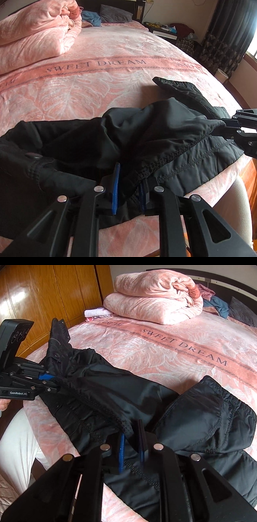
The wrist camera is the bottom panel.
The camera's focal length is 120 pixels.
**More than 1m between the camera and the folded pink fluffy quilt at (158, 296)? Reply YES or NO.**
NO

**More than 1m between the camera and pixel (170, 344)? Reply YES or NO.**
NO

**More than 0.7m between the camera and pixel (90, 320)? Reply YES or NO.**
YES

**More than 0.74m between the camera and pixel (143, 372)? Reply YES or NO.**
NO

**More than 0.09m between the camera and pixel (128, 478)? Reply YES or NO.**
YES

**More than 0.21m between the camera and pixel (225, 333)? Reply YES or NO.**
YES

